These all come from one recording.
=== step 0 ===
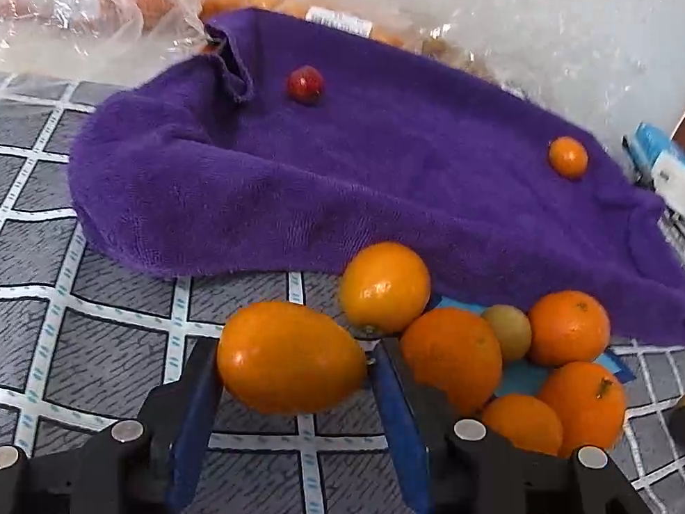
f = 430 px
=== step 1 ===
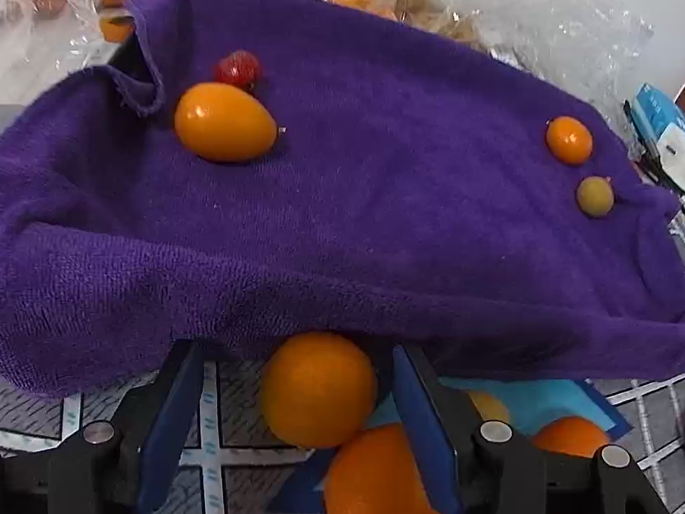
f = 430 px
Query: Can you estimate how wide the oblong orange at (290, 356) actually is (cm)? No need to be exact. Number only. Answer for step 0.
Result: 4
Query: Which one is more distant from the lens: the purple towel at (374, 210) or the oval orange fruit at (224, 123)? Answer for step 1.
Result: purple towel
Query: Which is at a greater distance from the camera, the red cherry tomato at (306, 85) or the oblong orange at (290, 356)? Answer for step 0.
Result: red cherry tomato
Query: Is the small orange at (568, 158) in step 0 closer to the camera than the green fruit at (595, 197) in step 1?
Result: No.
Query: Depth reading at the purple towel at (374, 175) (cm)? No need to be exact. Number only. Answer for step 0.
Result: 22
